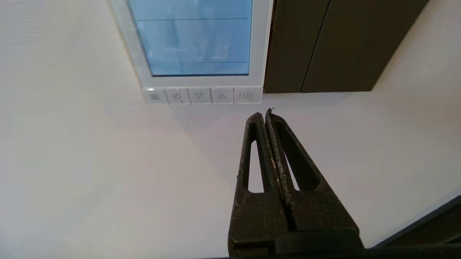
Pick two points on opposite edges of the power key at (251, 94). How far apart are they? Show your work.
Actual span: about 2.0 cm
Edges: (233, 94), (262, 94)
Span in pixels = 262 - 233 = 29 px
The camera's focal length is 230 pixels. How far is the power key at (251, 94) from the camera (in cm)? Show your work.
Distance = focal length * actual span / span in pixels = 230 * 2.0 / 29 = 15.9 cm
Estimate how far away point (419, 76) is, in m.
0.178
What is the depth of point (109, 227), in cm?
40.6
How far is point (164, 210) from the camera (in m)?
0.364
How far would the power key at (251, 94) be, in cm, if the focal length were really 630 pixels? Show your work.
Distance = focal length * actual span / span in pixels = 630 * 2.0 / 29 = 43.4 cm
